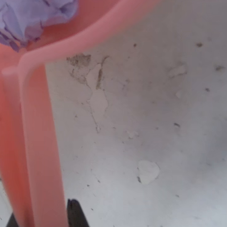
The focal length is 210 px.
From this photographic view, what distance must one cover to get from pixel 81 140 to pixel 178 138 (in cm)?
5.8

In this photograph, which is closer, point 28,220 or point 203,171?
point 28,220

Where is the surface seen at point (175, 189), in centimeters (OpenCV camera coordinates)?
(2.9, 3.6, 12.5)

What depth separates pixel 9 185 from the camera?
0.225 ft

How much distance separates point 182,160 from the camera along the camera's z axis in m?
0.12

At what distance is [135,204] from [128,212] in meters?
0.01

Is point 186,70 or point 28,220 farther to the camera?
point 186,70

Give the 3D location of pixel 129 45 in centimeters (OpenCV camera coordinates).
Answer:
(0.6, -2.8, 9.6)

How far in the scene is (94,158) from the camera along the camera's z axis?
143 mm

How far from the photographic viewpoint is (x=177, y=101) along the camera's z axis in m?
0.10

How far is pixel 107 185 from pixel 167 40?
97 millimetres

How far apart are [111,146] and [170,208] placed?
43 millimetres

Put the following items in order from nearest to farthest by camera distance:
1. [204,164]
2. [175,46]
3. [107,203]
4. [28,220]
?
[28,220] < [175,46] < [204,164] < [107,203]

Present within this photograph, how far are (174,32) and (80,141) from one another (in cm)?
8.3

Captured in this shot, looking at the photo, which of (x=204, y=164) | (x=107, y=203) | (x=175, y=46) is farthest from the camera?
(x=107, y=203)

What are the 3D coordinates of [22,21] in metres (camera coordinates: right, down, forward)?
(-0.034, -0.033, 0.072)

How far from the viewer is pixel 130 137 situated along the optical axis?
12.1 centimetres

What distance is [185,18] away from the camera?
3.29 inches

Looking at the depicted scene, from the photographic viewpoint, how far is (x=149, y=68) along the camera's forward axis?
0.10m

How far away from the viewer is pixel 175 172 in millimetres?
120

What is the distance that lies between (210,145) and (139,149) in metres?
0.03

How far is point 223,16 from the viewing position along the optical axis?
0.08 meters

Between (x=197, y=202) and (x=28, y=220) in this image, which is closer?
(x=28, y=220)
